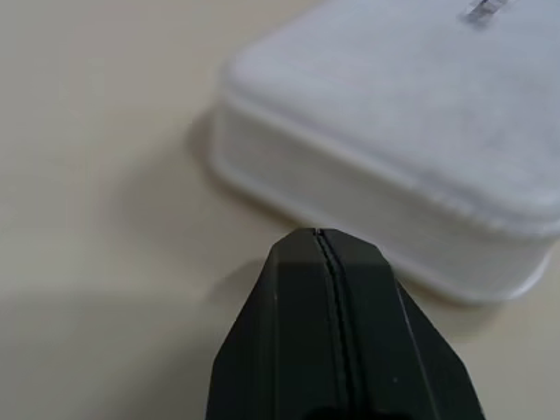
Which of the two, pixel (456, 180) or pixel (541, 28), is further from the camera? Pixel (541, 28).
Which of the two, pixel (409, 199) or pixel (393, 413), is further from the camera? Pixel (409, 199).
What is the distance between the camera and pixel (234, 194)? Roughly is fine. Approximately 12 centimeters.
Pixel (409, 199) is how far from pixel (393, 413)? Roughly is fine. Approximately 5 centimeters.
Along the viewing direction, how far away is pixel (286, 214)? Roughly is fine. Approximately 12 centimeters.
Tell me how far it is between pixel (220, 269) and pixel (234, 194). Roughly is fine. Approximately 2 centimeters.
